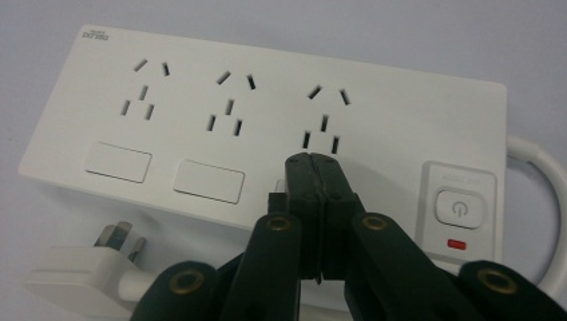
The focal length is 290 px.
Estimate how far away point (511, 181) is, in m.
0.139
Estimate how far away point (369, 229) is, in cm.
6.9
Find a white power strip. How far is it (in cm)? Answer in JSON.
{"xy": [268, 127], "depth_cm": 13.1}
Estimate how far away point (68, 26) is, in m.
0.186
